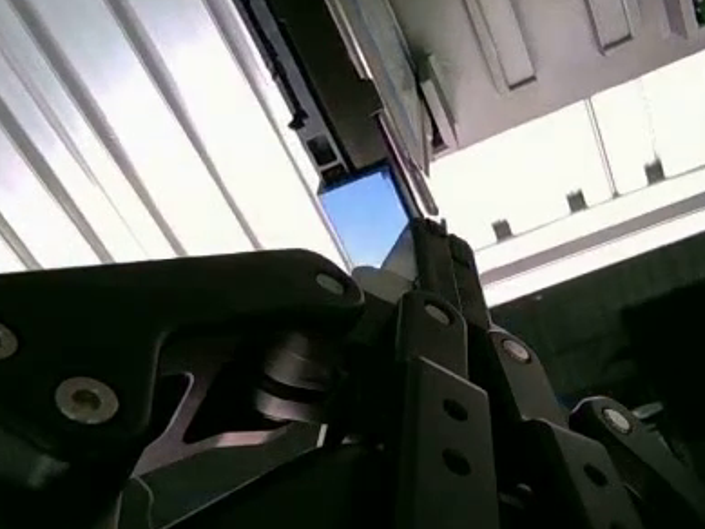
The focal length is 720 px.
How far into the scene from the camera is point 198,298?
3.89 inches

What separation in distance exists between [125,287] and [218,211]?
0.28 m

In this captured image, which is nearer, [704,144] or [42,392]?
[42,392]

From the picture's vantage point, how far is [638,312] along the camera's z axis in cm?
129.0

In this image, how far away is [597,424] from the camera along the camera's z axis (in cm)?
11.3

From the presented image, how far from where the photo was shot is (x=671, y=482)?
10.4cm

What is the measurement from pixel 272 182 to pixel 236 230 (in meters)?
0.03

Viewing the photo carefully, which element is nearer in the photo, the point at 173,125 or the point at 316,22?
the point at 316,22

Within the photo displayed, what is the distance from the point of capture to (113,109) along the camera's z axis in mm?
350

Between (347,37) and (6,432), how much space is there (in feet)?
0.45

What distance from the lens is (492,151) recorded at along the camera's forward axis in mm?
350

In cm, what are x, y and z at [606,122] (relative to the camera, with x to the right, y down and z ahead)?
(12.1, -6.7, 34.1)

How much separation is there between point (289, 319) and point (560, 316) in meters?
1.27

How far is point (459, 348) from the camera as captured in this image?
0.374ft

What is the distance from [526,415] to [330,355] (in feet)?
0.10

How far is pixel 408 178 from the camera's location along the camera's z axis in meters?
0.20

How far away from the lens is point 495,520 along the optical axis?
0.08 m

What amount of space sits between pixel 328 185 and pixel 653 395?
3.667ft

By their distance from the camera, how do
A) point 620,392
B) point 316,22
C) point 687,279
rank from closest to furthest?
1. point 316,22
2. point 687,279
3. point 620,392

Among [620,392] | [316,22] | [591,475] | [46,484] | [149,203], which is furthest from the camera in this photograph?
[620,392]

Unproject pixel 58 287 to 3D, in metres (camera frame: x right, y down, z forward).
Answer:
(-0.036, 0.003, 0.088)

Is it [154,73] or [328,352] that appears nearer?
[328,352]

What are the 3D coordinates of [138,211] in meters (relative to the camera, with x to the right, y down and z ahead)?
(-0.110, -0.027, 0.375)
